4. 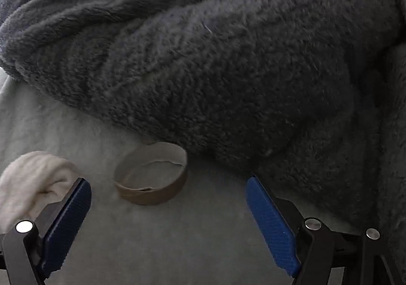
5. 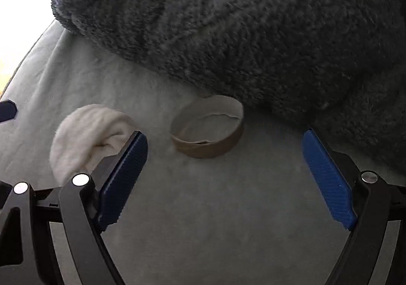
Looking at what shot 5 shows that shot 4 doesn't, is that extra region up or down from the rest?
down
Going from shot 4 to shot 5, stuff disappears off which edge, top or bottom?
top
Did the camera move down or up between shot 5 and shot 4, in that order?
up
